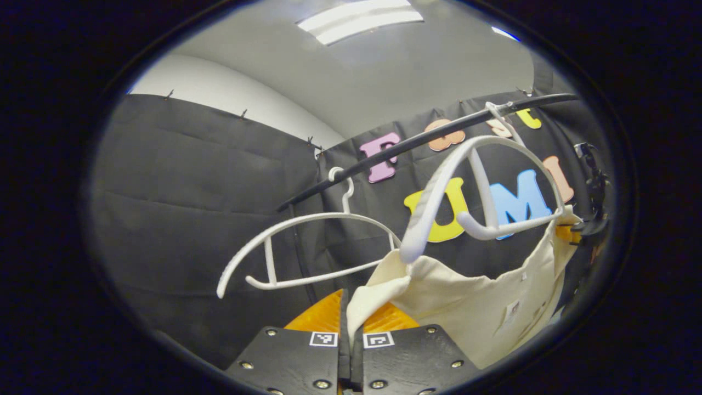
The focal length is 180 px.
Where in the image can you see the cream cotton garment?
[471, 302]

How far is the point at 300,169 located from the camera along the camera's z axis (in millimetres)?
1162

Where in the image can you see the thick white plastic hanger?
[482,181]

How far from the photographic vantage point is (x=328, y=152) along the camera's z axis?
4.547ft

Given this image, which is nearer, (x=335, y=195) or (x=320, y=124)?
(x=335, y=195)

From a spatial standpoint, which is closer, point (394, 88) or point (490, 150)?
point (490, 150)

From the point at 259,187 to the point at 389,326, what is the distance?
0.90 meters

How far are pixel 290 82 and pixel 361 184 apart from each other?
180.3 centimetres

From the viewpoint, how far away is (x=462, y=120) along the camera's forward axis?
0.19m

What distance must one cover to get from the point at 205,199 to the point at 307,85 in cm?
199.4

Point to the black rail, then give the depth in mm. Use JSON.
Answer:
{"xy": [417, 142], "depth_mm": 235}

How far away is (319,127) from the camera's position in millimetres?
2173

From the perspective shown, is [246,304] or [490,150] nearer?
[246,304]

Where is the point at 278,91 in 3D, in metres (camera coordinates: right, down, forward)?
(-0.911, -1.560, 1.729)

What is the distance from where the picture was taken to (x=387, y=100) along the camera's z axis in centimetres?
203.1

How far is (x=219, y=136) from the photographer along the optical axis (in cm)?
68.1

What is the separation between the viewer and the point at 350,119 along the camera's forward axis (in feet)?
7.89

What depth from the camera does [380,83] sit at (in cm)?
176.4

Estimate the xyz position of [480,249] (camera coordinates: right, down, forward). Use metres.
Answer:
(0.563, 0.248, 0.575)

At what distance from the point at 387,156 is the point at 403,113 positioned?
2.52 metres
